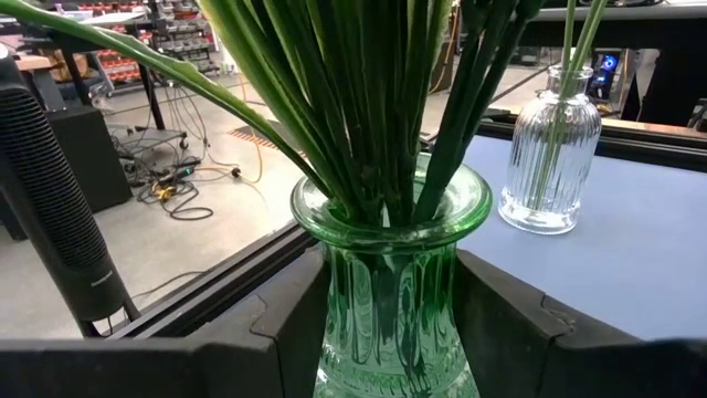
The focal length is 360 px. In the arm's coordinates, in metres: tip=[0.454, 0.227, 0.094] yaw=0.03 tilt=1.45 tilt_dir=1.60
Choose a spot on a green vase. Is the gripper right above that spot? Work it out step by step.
Green vase: at (389, 275)
Spot straight below the gripper: below the picture
Offset right in the picture ≈ -0.002 m
Offset up in the picture ≈ -0.021 m, after correcting for the viewing angle (in raw pixels, the point is above the landing spot)
Picture right, in the arm's axes = (cos(yaw), sin(yaw)) = (cos(0.03), sin(0.03)) = (1.000, 0.030)
Picture up, in the arm's axes = (-sin(yaw), cos(yaw)) = (-0.030, 1.000)
Move = offset right · picture right + offset up · picture up = -0.002 · (1.000, 0.030) + (-0.021) · (-0.030, 1.000) = (-0.001, -0.021) m
Goal = tip + move = (0.454, 0.227) + (-0.001, -0.021) = (0.453, 0.206) m
Distance to move = √((-0.001)² + (-0.021)²) = 0.021 m
Lined up (within 0.02 m)? 0.021 ≥ 0.02, so no
